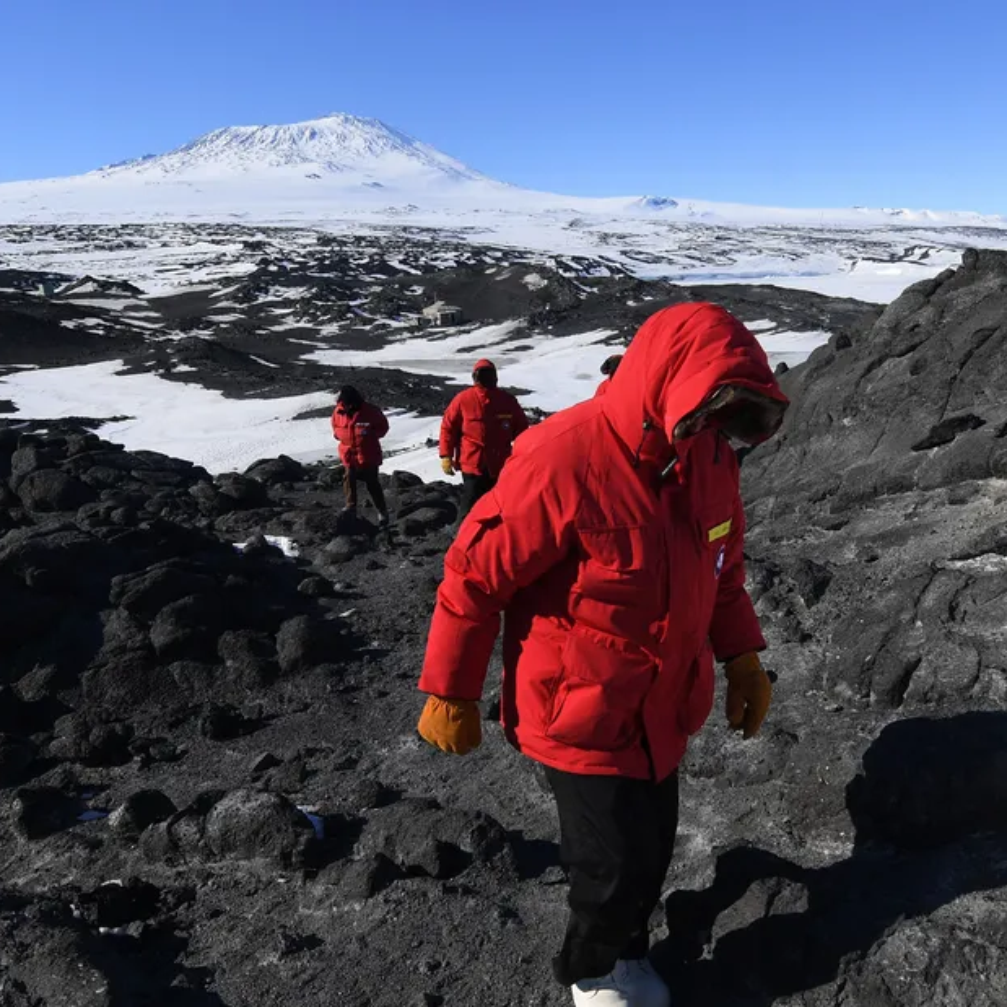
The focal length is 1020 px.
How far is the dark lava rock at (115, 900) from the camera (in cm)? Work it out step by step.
Opposite edges: (76, 915), (160, 891)
True size ≈ 32.4 cm
Size in pixels = √((160 − 76)² + (915 − 891)²) = 87 px
Distance = focal length × true size / size in pixels = 1020 × 32.4 / 87 = 379.9 cm
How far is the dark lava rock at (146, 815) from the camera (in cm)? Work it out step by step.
Opposite edges: (110, 829), (168, 796)
True size ≈ 29.8 cm
Size in pixels = √((168 − 110)² + (829 − 796)²) = 67 px
Distance = focal length × true size / size in pixels = 1020 × 29.8 / 67 = 453.7 cm
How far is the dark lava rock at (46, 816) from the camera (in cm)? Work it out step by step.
Opposite edges: (9, 809), (85, 809)
True size ≈ 36.1 cm
Size in pixels = 85 − 9 = 76 px
Distance = focal length × true size / size in pixels = 1020 × 36.1 / 76 = 484.5 cm
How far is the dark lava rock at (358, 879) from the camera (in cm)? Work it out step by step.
Opposite edges: (327, 890), (400, 867)
True size ≈ 28.1 cm
Size in pixels = √((400 − 327)² + (890 − 867)²) = 77 px
Distance = focal length × true size / size in pixels = 1020 × 28.1 / 77 = 372.2 cm
